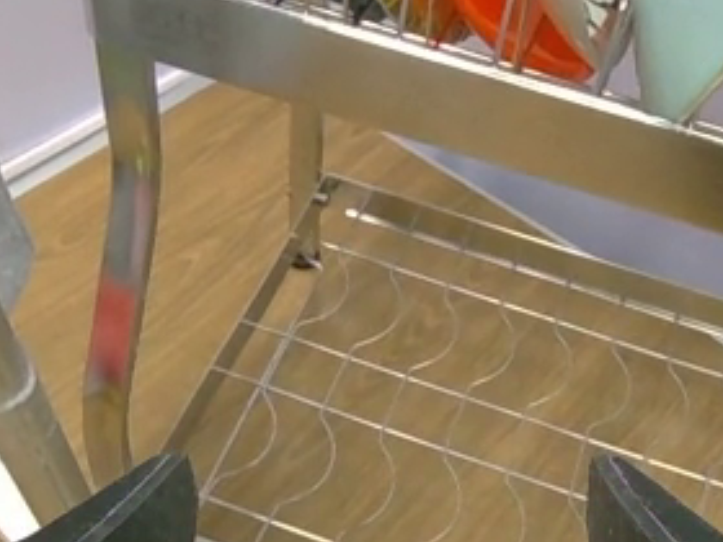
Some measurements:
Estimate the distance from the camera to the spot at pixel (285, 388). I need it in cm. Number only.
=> 62.8
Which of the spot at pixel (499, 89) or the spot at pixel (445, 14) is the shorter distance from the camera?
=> spot at pixel (499, 89)
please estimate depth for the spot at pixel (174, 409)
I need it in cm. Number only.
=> 64.4
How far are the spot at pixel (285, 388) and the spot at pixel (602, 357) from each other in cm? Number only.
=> 21.3
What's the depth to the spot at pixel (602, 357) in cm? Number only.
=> 66.7
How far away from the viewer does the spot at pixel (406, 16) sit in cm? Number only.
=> 34.0
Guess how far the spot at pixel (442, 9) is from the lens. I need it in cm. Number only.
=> 34.2
